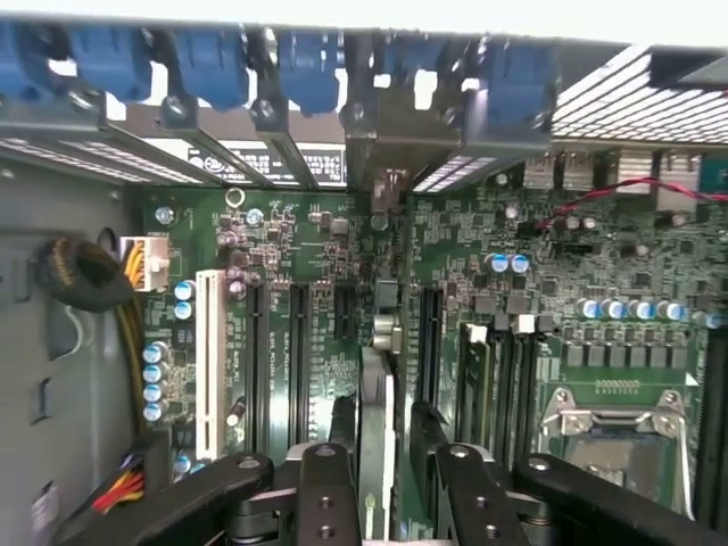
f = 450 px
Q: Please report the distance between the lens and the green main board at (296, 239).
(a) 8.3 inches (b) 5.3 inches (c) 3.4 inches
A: a
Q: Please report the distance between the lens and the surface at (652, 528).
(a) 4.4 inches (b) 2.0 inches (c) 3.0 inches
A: c
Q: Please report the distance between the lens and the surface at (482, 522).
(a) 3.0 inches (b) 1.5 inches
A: a
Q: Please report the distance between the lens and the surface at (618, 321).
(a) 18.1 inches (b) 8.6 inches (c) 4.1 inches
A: b
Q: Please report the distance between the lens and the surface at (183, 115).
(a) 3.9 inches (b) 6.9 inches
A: a
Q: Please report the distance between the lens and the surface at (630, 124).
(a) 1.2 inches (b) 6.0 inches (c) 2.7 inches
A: b
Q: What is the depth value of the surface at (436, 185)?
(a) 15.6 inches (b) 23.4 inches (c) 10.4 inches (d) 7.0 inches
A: d
